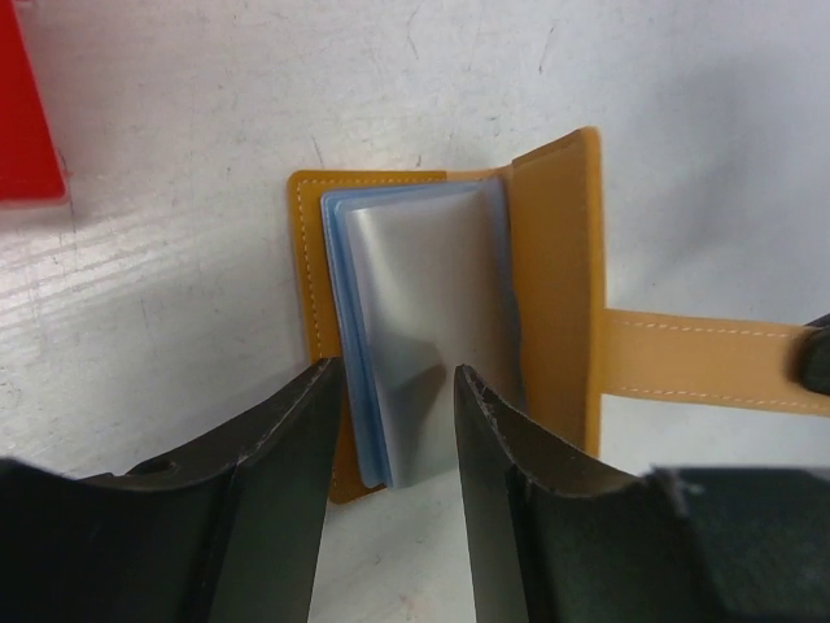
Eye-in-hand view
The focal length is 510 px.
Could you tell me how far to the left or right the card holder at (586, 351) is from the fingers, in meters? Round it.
0.05 m to the right
